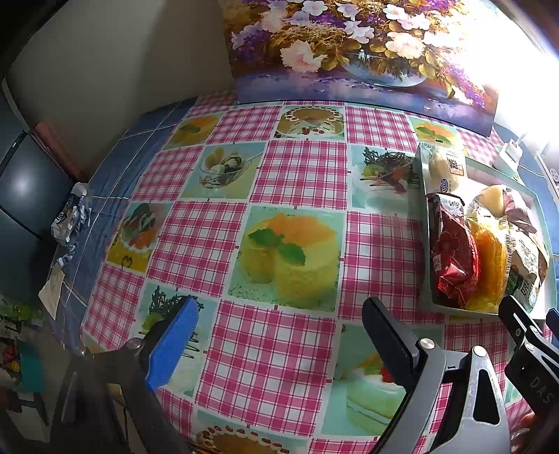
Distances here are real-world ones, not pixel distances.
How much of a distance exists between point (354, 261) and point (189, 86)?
2.064 feet

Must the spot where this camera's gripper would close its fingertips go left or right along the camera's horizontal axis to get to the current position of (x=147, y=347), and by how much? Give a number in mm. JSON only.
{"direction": "left", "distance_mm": 50}

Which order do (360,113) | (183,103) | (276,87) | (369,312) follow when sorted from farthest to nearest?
(183,103), (276,87), (360,113), (369,312)

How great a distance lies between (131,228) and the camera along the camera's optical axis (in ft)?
0.98

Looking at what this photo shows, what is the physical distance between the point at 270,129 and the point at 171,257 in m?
0.27

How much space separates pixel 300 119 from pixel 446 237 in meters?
0.31

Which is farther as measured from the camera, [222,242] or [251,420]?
[222,242]

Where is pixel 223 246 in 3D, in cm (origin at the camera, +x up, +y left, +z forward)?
(-0.8, 6.6, 25.2)

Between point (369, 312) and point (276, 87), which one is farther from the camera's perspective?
point (276, 87)

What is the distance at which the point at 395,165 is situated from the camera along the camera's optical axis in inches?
10.39

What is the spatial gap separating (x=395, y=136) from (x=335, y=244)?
23.3 cm

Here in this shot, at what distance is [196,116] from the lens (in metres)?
0.42

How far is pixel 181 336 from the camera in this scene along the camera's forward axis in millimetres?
86

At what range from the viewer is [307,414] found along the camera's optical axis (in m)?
0.15

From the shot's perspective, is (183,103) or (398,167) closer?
(398,167)

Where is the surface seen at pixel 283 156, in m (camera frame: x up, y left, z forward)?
(0.123, -0.008, 0.302)

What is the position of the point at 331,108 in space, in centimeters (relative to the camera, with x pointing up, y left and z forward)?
(25.2, -10.1, 34.6)

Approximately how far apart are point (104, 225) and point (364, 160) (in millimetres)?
477

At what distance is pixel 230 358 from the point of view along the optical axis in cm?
19.1

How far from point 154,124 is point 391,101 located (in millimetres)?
597

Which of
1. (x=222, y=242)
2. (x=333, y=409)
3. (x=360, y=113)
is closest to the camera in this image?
(x=333, y=409)

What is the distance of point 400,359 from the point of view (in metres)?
0.06

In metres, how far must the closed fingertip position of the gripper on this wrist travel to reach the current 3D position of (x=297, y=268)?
0.10

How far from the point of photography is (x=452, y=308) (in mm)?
143

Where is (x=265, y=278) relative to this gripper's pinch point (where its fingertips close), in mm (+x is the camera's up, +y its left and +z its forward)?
(-6, 14, 95)

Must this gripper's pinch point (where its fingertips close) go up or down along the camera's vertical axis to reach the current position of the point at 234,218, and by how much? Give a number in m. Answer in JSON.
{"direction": "up", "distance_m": 0.062}

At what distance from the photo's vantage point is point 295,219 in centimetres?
25.1
